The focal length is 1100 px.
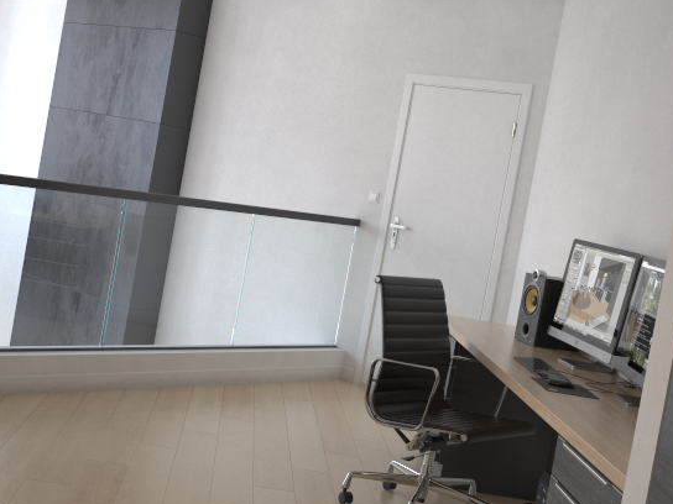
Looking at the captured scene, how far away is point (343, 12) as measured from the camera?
7.74 m

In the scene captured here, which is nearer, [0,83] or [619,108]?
[619,108]

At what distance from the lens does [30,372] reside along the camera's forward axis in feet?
18.5

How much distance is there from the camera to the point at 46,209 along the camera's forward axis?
5628 mm

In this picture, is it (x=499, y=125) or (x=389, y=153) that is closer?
(x=499, y=125)

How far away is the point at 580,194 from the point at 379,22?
2.45 meters

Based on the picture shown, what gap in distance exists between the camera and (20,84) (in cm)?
1028

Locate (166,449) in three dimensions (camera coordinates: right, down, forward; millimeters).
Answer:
(-785, 908, 5090)

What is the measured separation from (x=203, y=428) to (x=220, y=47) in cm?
387

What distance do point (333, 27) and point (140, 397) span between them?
10.4ft

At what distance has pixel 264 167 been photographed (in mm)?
8153

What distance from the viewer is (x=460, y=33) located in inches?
279

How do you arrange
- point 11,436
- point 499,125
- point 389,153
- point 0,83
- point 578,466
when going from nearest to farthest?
point 578,466
point 11,436
point 499,125
point 389,153
point 0,83

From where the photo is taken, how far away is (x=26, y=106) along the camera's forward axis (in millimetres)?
10200

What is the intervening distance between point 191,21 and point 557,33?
3.14 m

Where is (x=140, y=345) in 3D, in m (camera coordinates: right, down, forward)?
(-1.12, 0.53, 6.28)

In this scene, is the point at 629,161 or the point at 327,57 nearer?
the point at 629,161

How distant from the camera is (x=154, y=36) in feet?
28.1

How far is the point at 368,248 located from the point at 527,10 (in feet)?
6.24

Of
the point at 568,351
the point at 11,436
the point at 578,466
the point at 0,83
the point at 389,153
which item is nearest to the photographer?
the point at 578,466

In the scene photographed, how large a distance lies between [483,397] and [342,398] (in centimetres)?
179

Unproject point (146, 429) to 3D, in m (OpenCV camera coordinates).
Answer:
(-0.93, 0.86, 5.37)

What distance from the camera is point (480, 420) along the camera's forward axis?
468 centimetres
